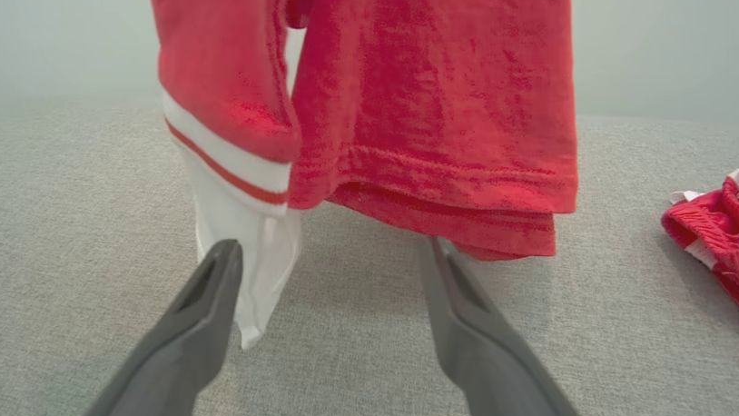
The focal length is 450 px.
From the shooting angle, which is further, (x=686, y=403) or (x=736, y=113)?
(x=736, y=113)

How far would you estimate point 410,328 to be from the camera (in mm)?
247

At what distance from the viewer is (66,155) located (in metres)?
0.393

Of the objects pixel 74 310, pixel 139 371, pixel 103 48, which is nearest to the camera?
pixel 139 371

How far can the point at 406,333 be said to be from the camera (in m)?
0.245

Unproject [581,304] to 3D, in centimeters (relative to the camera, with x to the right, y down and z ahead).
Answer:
(11.8, 5.4, 26.4)

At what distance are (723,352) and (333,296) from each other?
0.203 m

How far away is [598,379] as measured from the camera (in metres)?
0.230

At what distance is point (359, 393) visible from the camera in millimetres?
220

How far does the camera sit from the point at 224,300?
9.0 cm

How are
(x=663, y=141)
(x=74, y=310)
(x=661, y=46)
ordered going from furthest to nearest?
(x=661, y=46), (x=663, y=141), (x=74, y=310)

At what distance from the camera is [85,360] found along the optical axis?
0.229m

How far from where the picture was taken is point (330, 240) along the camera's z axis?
0.300 m

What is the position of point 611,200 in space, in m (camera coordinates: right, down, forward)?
(0.174, -0.005, 0.345)

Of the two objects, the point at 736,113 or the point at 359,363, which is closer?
the point at 359,363

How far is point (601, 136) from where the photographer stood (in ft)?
1.424

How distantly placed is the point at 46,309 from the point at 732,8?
0.890 m

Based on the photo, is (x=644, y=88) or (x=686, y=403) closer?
(x=686, y=403)

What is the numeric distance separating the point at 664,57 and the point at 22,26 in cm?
114.6

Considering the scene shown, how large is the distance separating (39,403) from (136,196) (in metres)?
0.171

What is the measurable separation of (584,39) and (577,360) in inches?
24.54

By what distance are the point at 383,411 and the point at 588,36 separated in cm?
69.8

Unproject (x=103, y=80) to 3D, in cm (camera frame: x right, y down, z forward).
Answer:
(-54.7, -26.4, 86.1)
